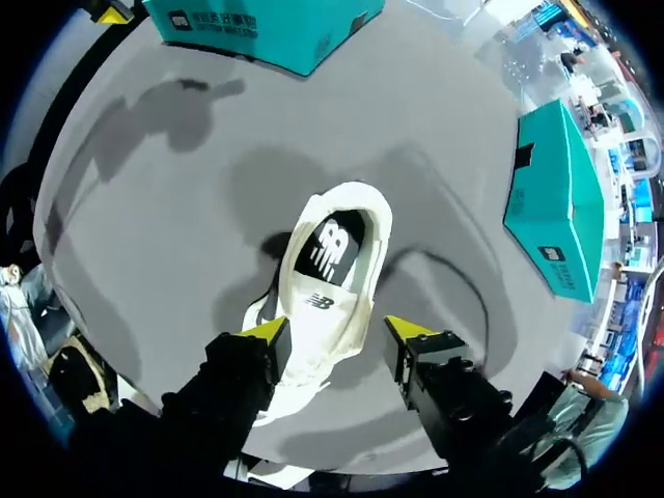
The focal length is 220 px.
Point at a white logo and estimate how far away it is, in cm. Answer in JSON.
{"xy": [333, 239], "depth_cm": 21.9}
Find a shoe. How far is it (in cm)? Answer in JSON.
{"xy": [347, 220], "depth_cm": 22.2}
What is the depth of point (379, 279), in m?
0.272
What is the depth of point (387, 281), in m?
0.274
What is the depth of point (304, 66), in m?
0.229
